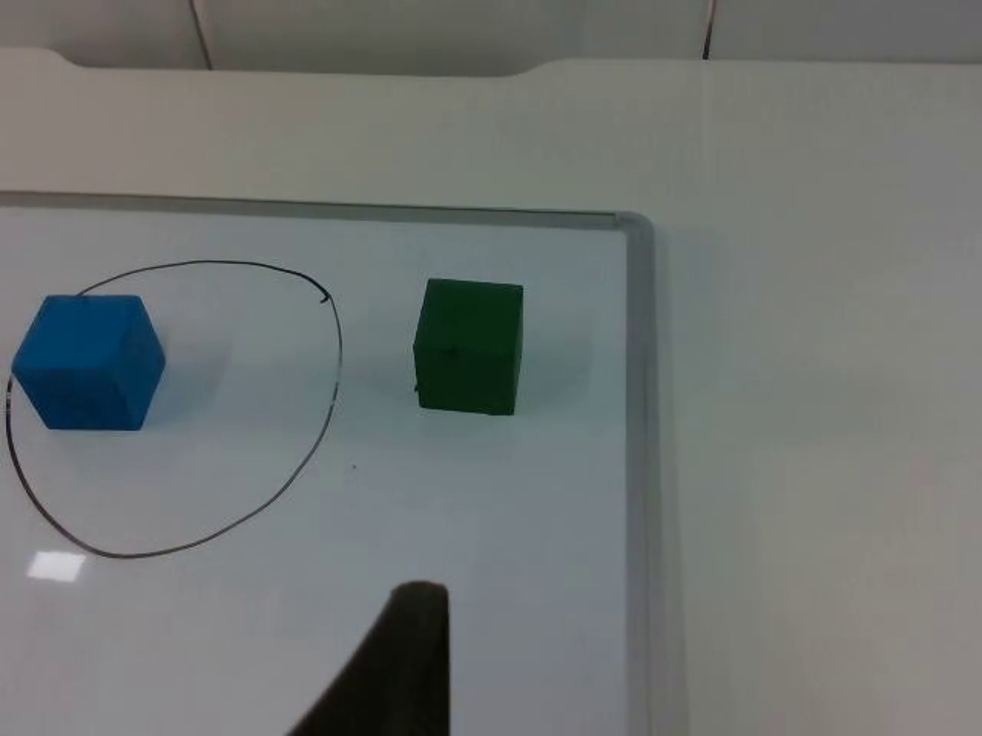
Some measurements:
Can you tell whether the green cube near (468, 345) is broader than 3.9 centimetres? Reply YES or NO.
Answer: YES.
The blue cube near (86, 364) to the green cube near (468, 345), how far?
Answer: 18.2 centimetres.
